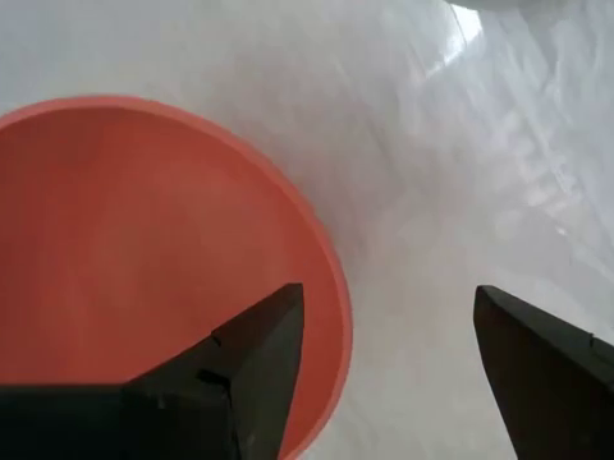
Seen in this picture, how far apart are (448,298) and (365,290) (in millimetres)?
45

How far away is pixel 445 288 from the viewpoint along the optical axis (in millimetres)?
213

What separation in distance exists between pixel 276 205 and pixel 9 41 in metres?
0.147

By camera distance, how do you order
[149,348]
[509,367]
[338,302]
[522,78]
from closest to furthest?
[509,367]
[338,302]
[522,78]
[149,348]

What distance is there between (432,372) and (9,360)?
0.200 meters

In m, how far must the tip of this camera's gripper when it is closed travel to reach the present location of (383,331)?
0.124

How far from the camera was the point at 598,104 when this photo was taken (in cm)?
18.0

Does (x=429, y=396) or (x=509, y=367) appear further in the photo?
(x=429, y=396)

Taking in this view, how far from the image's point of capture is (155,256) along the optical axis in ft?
0.699

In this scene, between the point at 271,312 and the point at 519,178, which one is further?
the point at 519,178

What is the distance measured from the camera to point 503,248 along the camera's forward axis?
0.203 metres

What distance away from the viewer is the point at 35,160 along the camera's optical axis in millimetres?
160

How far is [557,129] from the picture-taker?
185 mm

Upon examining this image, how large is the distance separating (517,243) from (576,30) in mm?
102

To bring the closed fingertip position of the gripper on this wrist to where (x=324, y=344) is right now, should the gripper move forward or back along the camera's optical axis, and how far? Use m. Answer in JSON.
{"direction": "forward", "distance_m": 0.052}

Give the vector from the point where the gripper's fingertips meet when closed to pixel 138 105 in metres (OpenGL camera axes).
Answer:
(-0.071, 0.056, -0.020)

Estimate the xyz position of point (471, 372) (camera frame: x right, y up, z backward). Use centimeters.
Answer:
(9.3, -8.1, -22.5)

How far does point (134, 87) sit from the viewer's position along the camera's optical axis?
206 mm

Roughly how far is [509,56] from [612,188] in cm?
8.2

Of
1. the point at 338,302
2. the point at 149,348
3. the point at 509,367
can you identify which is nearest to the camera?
the point at 509,367

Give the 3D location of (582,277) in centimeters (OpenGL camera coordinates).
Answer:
(14.4, -2.5, -20.2)

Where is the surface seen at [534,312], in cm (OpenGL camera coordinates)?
(4.8, -1.7, -8.2)

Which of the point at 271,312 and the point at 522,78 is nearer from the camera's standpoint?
the point at 271,312

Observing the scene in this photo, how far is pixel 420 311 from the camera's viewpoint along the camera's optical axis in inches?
8.59

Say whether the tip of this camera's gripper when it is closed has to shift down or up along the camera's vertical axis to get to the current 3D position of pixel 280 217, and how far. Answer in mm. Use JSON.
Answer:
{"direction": "up", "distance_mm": 25}

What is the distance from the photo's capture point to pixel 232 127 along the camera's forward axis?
204 millimetres

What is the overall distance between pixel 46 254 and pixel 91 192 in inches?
1.30
